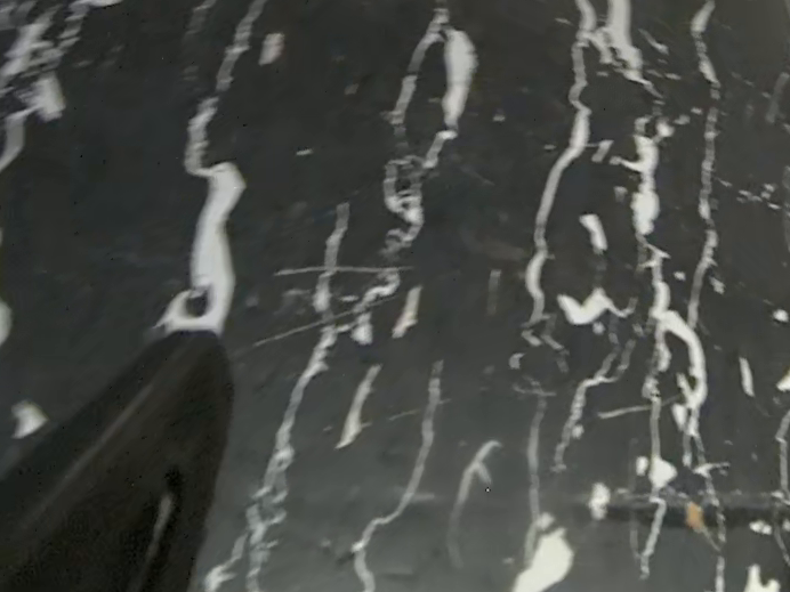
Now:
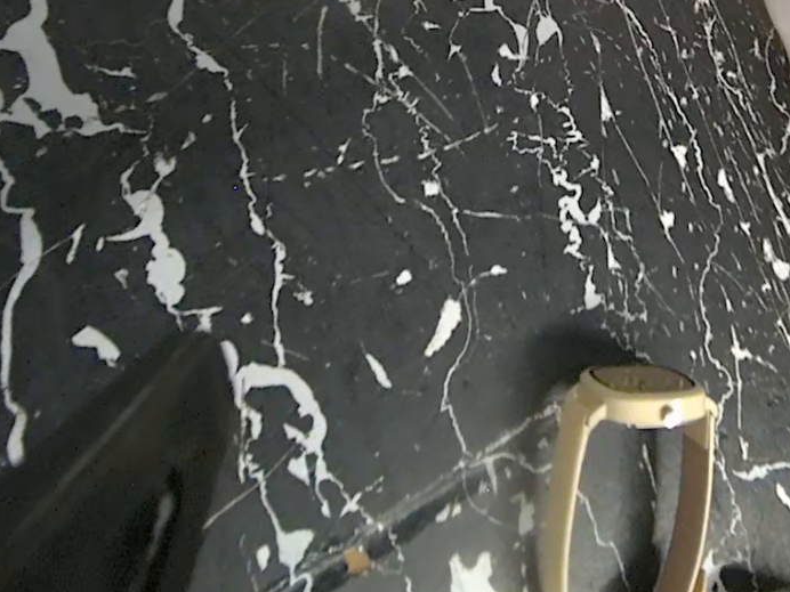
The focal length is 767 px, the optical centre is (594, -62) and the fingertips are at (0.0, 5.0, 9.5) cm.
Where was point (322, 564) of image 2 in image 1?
[673, 500]
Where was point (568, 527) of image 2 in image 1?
out of view
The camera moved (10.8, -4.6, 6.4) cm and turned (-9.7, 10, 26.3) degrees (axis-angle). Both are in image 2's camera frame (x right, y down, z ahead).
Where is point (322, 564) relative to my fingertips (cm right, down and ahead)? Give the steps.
Same point in image 1: (673, 500)
Lens distortion: small
Without the rotation = (673, 500) rotated by (9.7, -10, -26.3) degrees = (727, 262)
Disparity in x = 727 - 322 = 405 px
Pixels from centre = 727 - 594 = 133 px
Depth = (focal length · move right - pixels from centre · move ahead) / disparity = (767 · 10.8 - 133 · 6.4) / 405 = (8283.6 - 851.2) / 405 = 7432.4 / 405 = 18.4 cm
Right of the camera ≈ -6.5 cm
Down from the camera ≈ 14.1 cm
Offset = (right, down, depth) - fingertips = (-6.5, 14.1, 18.4) - (0.0, 5.0, 9.5) = (-6.5, 9.1, 8.9) cm
Between the fingers? no
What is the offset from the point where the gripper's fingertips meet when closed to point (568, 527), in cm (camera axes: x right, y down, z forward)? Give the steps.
Same point in image 1: out of view, so can't triangulate
Estimated depth ≈ 20.2 cm
Right of the camera ≈ -0.7 cm
Down from the camera ≈ 14.6 cm
Offset = (right, down, depth) - fingertips = (-0.7, 14.6, 20.2) - (0.0, 5.0, 9.5) = (-0.7, 9.6, 10.7) cm
Between the fingers? no
